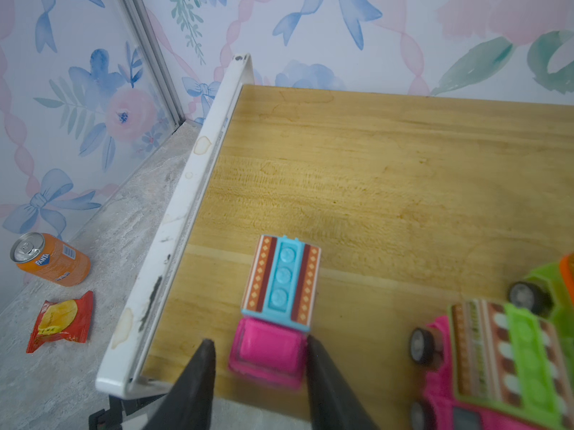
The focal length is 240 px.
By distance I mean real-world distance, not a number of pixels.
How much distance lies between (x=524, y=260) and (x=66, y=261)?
0.573 meters

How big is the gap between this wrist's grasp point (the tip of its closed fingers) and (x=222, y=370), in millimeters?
21

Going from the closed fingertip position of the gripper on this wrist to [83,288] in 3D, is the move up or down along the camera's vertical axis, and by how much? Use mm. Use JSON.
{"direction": "down", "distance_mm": 86}

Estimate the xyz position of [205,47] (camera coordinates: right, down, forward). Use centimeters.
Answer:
(-17.6, -33.7, 49.8)

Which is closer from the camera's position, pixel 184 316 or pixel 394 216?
pixel 184 316

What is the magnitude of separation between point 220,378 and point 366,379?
0.060 m

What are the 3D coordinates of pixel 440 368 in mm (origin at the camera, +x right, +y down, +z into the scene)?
(55, 53, 95)

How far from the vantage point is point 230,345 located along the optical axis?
106 millimetres

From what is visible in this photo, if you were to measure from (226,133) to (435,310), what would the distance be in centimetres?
15.7

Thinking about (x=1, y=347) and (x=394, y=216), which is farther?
(x=1, y=347)

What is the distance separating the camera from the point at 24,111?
377 mm

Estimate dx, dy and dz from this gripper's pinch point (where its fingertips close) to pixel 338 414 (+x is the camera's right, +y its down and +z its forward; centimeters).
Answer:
(2.4, -0.4, -3.3)

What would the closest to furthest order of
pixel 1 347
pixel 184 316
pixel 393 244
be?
1. pixel 184 316
2. pixel 393 244
3. pixel 1 347

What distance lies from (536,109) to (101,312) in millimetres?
613

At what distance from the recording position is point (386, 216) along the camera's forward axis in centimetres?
14.1

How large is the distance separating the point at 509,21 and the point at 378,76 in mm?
148

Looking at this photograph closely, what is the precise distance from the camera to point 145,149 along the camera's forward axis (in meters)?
0.651

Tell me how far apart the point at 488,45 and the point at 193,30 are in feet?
1.632

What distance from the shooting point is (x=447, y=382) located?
0.091 metres

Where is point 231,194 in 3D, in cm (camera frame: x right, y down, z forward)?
(-3.5, -1.2, 14.5)

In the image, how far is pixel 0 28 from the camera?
1.050 ft

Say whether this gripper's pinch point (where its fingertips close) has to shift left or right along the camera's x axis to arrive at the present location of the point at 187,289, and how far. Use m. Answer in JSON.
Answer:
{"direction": "left", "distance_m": 0.038}

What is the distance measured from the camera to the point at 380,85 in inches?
16.56

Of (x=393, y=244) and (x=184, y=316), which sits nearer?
(x=184, y=316)

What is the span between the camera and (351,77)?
1.412ft

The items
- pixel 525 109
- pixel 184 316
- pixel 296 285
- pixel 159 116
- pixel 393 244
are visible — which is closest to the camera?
pixel 296 285

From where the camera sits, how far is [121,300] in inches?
16.83
